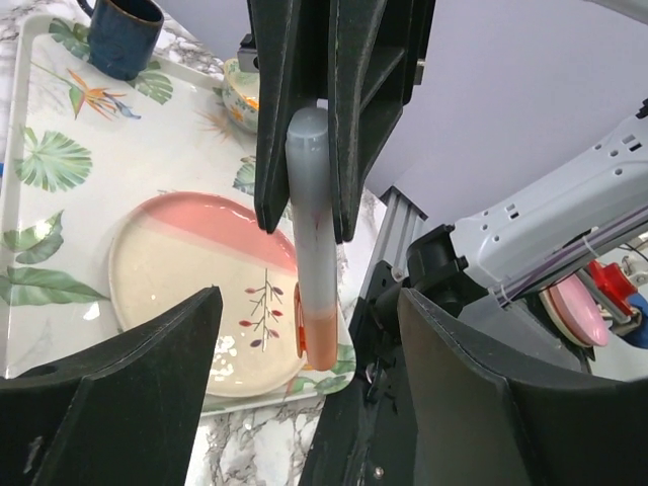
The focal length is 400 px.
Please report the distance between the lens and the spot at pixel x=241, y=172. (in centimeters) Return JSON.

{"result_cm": 49.4}

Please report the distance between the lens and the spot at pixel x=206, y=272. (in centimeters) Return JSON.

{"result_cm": 36.8}

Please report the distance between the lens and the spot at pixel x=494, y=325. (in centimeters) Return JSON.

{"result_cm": 68.7}

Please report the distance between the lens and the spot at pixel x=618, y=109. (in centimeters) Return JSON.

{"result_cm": 54.7}

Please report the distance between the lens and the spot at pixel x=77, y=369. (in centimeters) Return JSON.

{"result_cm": 7.6}

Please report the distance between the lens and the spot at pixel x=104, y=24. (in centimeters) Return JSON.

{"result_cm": 40.7}

